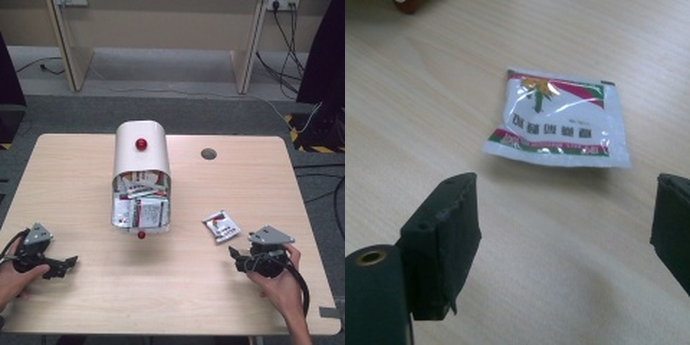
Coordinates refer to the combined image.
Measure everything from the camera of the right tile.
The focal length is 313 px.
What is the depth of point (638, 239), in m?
0.146
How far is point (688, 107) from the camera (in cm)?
19.9
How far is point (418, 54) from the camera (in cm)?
20.2
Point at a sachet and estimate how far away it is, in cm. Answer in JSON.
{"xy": [559, 121], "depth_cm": 16.6}
